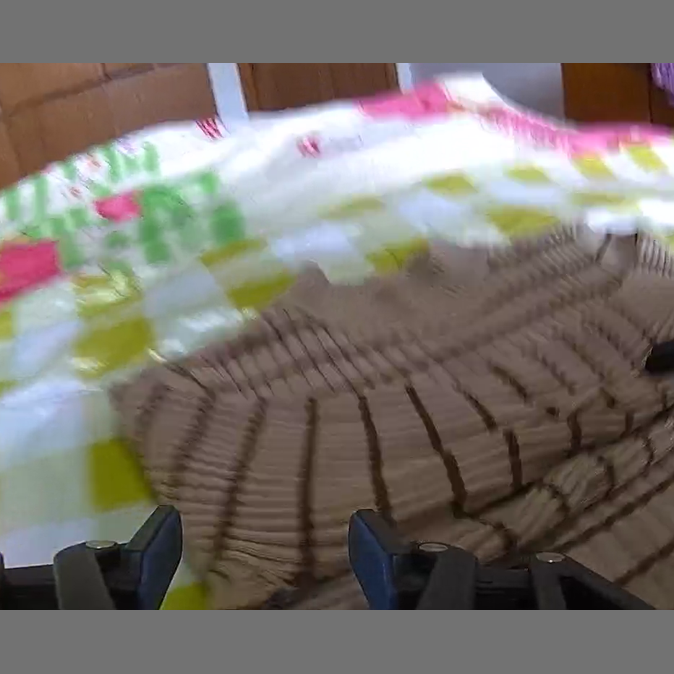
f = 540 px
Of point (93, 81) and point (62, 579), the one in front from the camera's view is point (62, 579).
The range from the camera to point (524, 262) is 37.9 cm.
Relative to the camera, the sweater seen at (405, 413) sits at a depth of 24.8 cm.
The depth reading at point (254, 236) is 46.6 cm.
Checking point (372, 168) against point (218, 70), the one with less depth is point (372, 168).
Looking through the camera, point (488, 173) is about 54.7 cm away.
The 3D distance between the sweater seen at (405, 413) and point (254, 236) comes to 27.1 cm.
